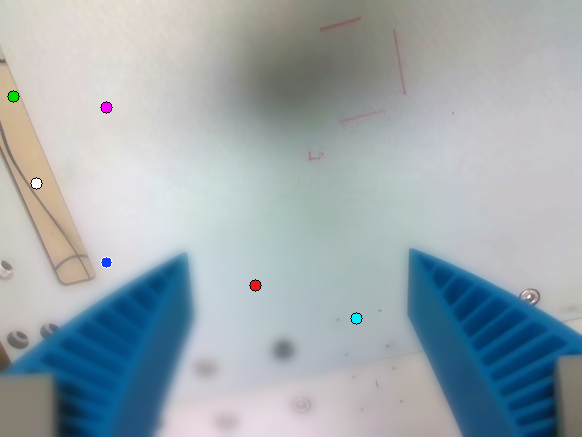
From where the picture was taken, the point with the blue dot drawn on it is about 41.2cm away.
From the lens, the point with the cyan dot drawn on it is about 43.0cm away.
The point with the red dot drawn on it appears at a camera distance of 42.0cm.
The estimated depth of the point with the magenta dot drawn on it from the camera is 37.3cm.
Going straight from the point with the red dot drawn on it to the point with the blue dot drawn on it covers 11.2cm.
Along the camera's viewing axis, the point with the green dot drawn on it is 36.8cm out.
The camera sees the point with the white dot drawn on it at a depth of 39.1cm.
